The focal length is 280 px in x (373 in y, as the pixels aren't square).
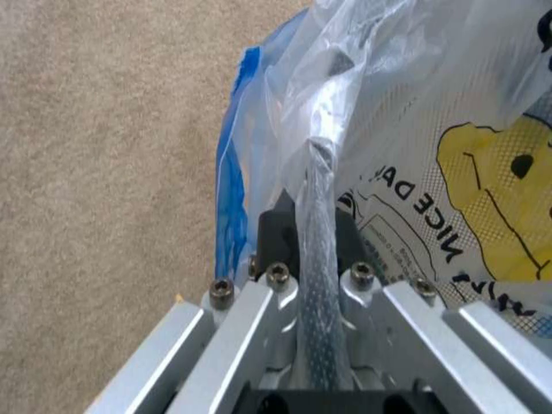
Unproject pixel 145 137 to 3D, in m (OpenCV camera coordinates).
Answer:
(-0.163, -0.066, 0.341)

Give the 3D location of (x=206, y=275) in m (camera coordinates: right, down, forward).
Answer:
(-0.080, 0.055, 0.309)

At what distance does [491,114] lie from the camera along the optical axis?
0.578 ft

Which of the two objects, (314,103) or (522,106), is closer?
(314,103)

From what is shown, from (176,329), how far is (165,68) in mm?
353

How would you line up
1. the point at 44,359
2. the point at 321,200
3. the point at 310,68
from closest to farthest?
the point at 321,200 → the point at 310,68 → the point at 44,359

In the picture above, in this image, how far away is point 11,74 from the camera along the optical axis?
0.327m

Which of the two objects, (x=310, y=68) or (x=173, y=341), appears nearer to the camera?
(x=173, y=341)

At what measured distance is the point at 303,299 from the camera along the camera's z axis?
0.100 meters

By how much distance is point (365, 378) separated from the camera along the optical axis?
9.8 centimetres

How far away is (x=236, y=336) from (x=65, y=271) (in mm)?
303

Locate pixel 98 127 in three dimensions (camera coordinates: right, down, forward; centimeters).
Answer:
(-21.7, -7.4, 33.3)

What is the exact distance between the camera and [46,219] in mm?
298

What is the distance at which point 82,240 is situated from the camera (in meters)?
0.299

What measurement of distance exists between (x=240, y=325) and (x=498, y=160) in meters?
0.196

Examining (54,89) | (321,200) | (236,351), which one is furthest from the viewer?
(54,89)

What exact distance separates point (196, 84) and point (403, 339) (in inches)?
14.09

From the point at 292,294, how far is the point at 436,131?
0.491ft

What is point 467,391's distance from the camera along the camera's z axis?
2.28 inches

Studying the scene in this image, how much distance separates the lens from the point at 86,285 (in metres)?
0.287

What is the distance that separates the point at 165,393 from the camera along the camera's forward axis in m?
0.069

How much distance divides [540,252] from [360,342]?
16.6 cm

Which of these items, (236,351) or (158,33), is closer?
(236,351)
